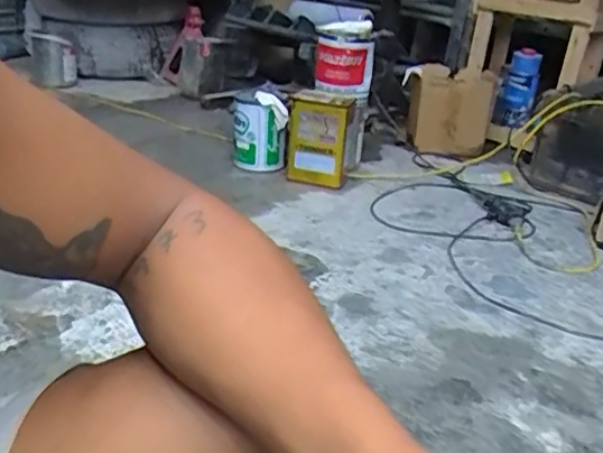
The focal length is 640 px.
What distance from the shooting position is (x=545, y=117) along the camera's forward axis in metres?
1.843

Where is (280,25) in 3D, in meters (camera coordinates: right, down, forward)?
(-0.069, -0.668, 2.125)

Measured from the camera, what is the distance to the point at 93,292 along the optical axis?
1212mm

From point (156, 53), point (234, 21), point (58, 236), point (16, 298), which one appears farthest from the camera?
point (156, 53)

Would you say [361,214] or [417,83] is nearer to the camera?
[361,214]

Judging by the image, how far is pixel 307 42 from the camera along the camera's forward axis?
2.046 metres

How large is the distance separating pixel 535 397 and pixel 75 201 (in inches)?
37.11

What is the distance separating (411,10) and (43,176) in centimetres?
217.0

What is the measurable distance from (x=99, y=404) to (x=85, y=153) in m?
0.129

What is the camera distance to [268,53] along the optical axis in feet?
8.262

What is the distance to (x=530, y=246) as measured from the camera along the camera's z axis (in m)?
1.539

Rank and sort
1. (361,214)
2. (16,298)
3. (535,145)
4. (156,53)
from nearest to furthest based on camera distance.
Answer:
(16,298) → (361,214) → (535,145) → (156,53)

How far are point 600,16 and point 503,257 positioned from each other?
827 millimetres

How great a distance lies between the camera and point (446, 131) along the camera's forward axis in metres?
2.015

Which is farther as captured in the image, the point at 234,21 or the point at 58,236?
the point at 234,21

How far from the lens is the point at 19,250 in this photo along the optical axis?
300 millimetres

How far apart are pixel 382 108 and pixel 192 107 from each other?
27.74 inches

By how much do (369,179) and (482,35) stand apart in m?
0.622

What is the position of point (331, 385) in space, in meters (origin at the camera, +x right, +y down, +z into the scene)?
(0.013, 0.068, 0.274)

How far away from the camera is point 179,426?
32.1 cm

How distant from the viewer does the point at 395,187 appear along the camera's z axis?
182.8cm

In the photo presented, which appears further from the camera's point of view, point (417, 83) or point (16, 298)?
point (417, 83)

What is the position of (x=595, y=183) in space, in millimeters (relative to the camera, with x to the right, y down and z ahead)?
(793, -116, 1725)
